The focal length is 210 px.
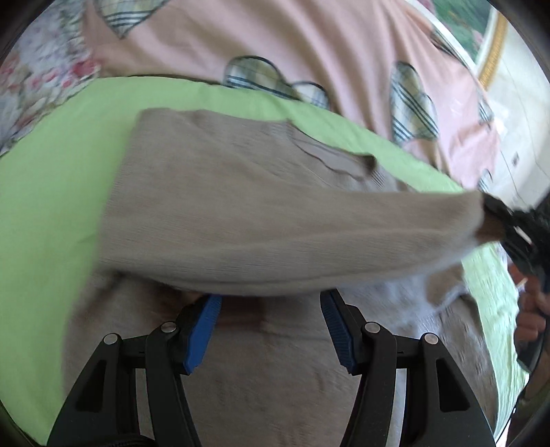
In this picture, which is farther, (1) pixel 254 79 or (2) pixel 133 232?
(1) pixel 254 79

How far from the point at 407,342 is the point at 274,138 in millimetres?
239

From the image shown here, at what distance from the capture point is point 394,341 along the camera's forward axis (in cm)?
6.3

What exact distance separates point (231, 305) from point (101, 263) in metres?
0.088

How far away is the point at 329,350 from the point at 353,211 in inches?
4.14

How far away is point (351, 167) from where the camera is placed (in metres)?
0.283

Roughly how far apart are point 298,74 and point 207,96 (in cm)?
16.3

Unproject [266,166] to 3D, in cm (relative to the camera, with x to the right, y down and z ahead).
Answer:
(-0.5, -6.5, 20.9)

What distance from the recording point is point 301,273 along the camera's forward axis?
101 mm

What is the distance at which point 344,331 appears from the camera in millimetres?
78

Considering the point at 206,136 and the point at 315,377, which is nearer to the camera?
the point at 315,377

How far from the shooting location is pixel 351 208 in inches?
6.18

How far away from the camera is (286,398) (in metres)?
0.100

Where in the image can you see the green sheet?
(45, 193)

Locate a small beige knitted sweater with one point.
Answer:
(241, 193)

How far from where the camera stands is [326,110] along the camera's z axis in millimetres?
349

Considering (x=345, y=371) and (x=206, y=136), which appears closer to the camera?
(x=345, y=371)

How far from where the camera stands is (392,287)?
17.3cm

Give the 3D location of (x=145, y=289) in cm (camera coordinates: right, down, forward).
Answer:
(-7.8, 3.7, 11.3)
